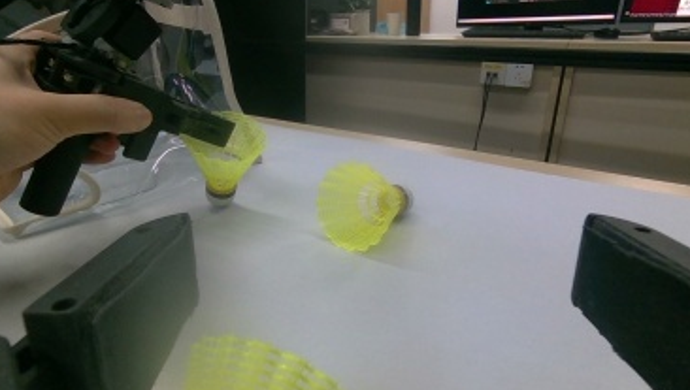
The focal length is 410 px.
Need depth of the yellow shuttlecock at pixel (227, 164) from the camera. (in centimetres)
32.9
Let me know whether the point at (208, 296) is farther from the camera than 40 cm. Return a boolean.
false
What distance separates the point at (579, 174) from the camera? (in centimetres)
48.4
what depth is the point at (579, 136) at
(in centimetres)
139.2
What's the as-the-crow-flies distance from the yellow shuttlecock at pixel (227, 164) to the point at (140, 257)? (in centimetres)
26.4
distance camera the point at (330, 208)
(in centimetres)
31.5
